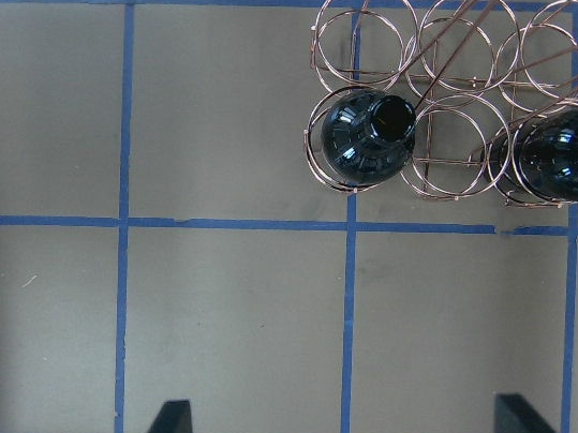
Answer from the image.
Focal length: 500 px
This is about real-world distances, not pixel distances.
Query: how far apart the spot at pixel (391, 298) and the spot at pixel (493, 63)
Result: Roughly 0.267m.
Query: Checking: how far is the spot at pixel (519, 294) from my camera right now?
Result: Roughly 0.524m.
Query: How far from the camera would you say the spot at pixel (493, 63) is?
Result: Roughly 0.505m.
